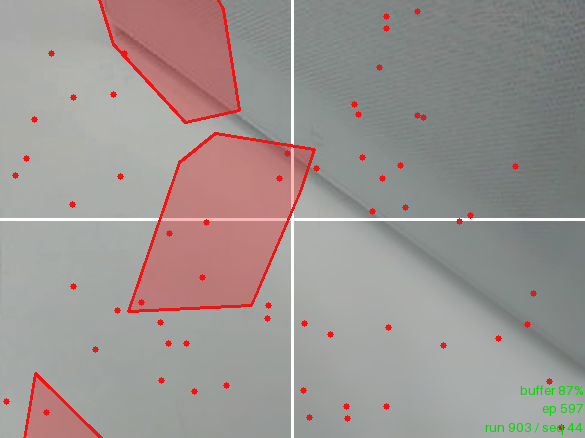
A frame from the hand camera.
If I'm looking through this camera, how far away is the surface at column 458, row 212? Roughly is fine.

Roughly 390mm

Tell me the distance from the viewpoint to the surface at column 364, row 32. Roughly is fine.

Roughly 355mm

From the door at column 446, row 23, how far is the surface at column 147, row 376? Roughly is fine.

Roughly 203mm

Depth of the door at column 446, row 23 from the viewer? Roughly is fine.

Roughly 320mm

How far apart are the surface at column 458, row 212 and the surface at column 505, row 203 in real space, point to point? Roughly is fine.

Roughly 31mm

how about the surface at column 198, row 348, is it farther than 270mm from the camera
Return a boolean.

True

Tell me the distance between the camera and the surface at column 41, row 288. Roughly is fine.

Roughly 419mm

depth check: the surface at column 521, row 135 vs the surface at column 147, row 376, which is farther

The surface at column 147, row 376

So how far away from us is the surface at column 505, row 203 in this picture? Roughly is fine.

Roughly 362mm

